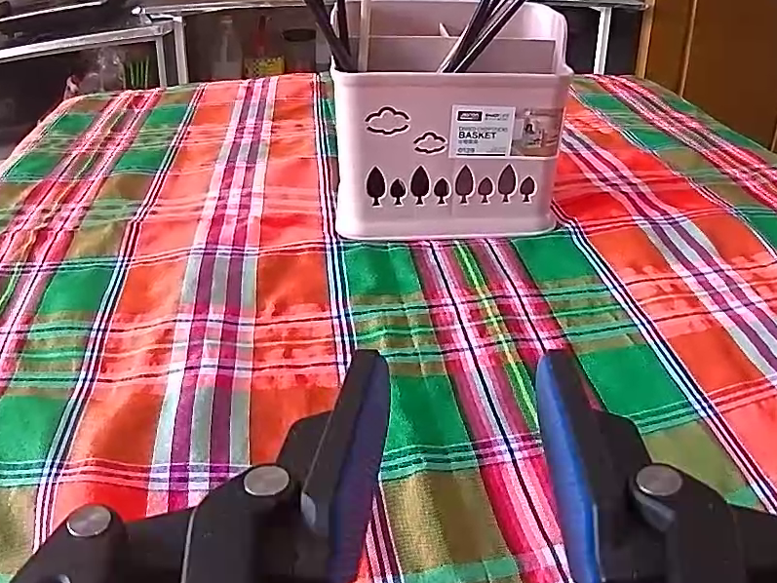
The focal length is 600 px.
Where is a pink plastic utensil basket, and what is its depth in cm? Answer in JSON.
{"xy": [439, 156], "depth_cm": 37.1}
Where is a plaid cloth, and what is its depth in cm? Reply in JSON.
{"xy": [120, 328], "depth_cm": 28.2}
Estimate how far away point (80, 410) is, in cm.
22.6
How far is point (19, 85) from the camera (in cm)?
114.2
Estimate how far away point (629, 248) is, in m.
0.388
